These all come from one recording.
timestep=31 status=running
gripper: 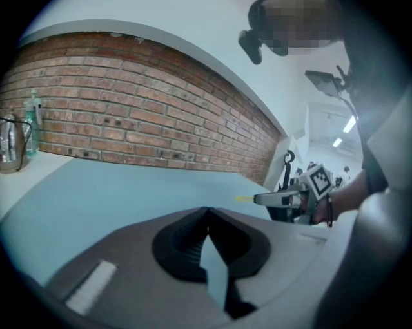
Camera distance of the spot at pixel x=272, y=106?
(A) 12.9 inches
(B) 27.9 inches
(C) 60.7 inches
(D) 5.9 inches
B

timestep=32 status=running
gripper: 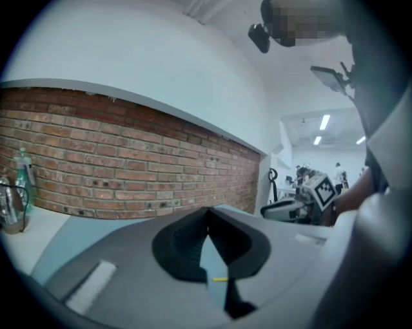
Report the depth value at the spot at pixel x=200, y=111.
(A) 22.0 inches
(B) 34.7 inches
A

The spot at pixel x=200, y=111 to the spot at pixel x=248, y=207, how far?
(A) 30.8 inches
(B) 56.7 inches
B

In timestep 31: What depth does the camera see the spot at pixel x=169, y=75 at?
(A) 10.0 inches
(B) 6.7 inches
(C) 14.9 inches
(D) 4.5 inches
C

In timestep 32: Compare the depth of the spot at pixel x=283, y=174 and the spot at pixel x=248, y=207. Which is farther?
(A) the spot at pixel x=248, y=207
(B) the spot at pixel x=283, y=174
B

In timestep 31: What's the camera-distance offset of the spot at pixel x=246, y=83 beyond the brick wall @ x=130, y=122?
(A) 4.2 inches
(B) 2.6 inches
A

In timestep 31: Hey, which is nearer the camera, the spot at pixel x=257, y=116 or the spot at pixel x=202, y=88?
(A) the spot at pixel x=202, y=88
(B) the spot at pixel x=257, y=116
A

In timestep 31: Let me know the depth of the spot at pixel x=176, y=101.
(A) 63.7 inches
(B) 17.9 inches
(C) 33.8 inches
B

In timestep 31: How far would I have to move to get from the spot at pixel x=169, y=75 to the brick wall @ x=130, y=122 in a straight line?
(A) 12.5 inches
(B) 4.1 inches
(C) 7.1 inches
A

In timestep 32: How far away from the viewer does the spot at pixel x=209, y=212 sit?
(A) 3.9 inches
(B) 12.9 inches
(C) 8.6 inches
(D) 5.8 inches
A

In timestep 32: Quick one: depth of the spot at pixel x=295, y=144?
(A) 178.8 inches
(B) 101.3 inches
A

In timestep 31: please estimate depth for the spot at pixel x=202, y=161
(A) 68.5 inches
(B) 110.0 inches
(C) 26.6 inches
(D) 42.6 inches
C

